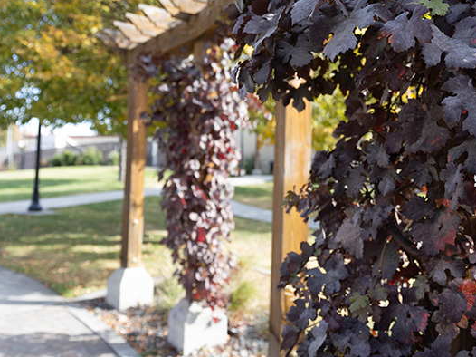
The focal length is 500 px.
**what is distance of the wooden post @ (283, 220) to the camera**
2.83 metres

**From this photo, how wide is the concrete footing block @ (195, 327)?**
0.45 metres

**the vine @ (197, 163), width**
0.61 metres

